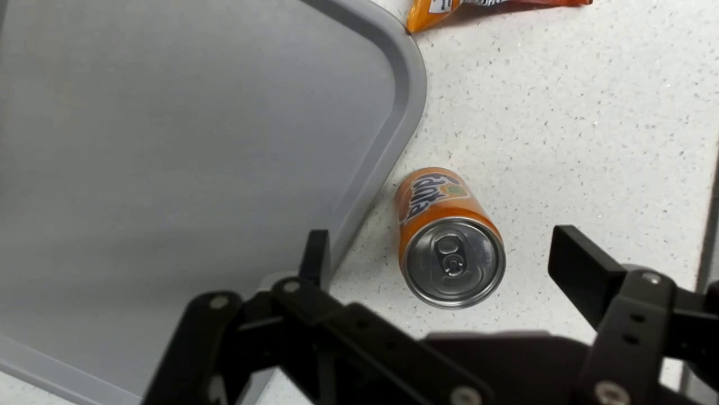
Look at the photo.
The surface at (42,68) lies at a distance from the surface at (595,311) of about 369 millimeters.
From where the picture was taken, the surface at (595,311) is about 131 millimeters away.
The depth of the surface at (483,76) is 283 millimeters.
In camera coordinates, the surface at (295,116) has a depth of 296 millimeters.
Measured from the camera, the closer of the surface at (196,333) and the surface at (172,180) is the surface at (196,333).
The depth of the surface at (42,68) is 294 millimeters.
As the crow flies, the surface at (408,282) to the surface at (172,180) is 204 millimeters.
